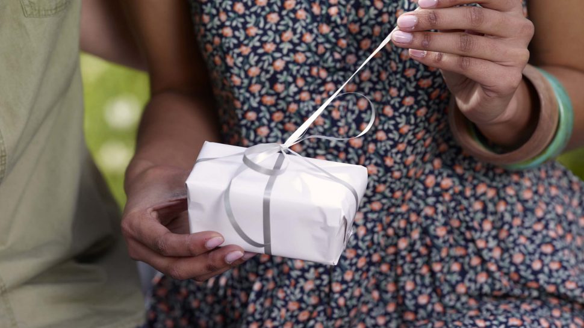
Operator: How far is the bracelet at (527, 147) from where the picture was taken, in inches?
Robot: It's about 26.0 in away.
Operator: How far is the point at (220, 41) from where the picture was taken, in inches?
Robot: It's about 27.3 in away.
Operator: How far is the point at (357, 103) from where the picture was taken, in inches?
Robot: It's about 27.4 in away.
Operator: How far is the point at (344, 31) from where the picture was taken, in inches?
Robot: It's about 27.2 in away.
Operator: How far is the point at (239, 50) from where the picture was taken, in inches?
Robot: It's about 27.1 in away.
